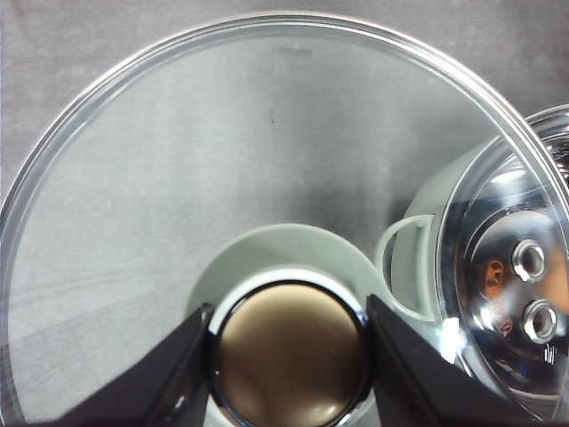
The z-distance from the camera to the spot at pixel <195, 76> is 448 millimeters.
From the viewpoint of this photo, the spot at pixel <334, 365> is 94 millimeters away.
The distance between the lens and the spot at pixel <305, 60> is 448 millimeters.
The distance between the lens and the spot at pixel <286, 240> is 120 millimeters.
